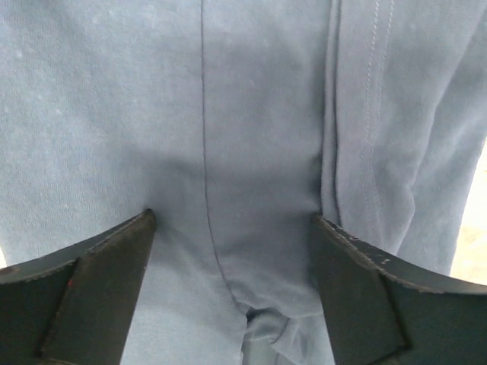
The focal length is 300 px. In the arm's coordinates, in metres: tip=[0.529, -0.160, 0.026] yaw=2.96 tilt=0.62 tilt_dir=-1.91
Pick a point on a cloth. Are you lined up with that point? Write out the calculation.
Cloth: pixel (237, 118)
Spot straight below the gripper: (230, 218)
Offset right in the image: about 0.004 m
Offset up in the image: about 0.049 m
Image right, in the arm's axes = (cos(yaw), sin(yaw)) = (cos(2.96), sin(2.96)) = (-0.984, 0.181)
Image up, in the arm's axes = (-sin(yaw), cos(yaw)) = (-0.181, -0.984)
Move = offset right * image right + offset up * image up = 0.004 * (-0.984, 0.181) + 0.049 * (-0.181, -0.984) = (-0.013, -0.047) m
Goal = tip + move = (0.529, -0.160) + (-0.013, -0.047) = (0.516, -0.207) m
Length of the move = sqrt((-0.013)^2 + (-0.047)^2) = 0.049 m
Lined up (within 0.02 m)? 0.049 >= 0.02, so no
